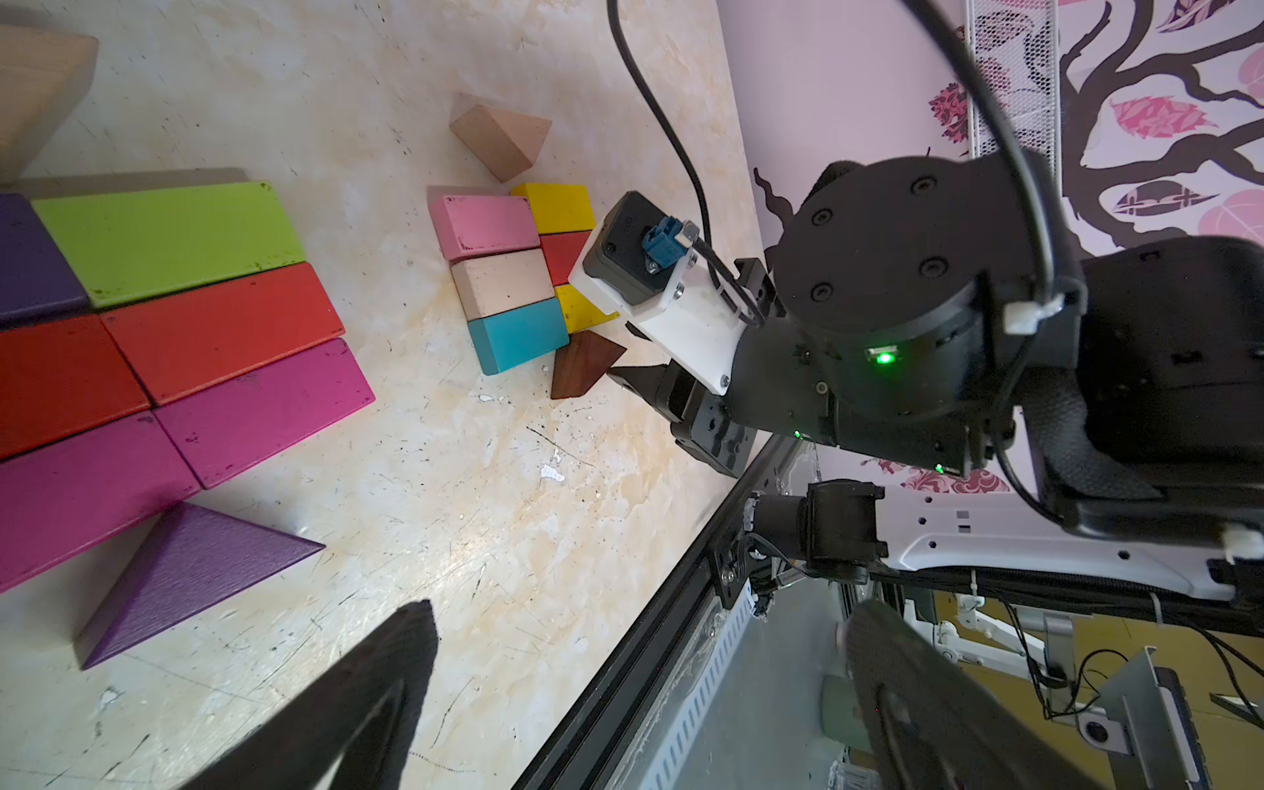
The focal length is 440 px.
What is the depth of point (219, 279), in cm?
15.3
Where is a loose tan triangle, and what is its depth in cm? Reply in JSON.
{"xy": [503, 141], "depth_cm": 25.1}
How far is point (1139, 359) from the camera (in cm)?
14.0
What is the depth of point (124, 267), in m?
0.135
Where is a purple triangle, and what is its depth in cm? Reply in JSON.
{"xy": [184, 575], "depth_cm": 12.9}
